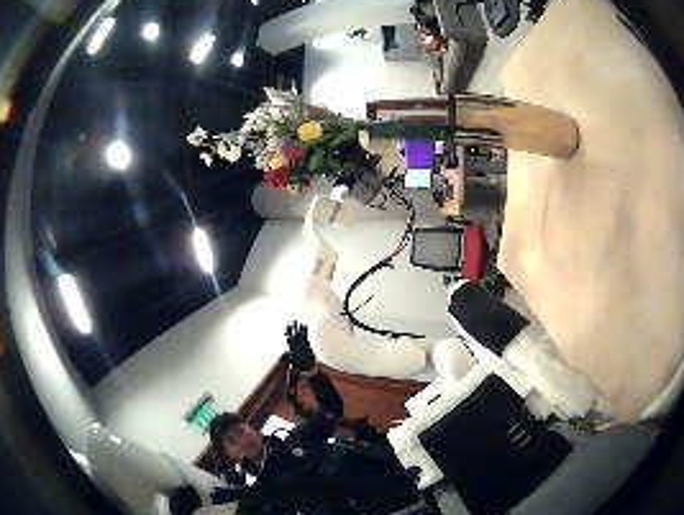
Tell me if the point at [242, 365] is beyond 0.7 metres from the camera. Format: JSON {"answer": true}
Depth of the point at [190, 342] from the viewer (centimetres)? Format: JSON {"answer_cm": 195}
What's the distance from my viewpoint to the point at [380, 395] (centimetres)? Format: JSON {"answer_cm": 129}
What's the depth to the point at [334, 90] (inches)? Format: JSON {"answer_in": 139}
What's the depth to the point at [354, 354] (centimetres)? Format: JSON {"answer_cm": 45}
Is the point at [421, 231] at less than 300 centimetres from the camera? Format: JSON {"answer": true}
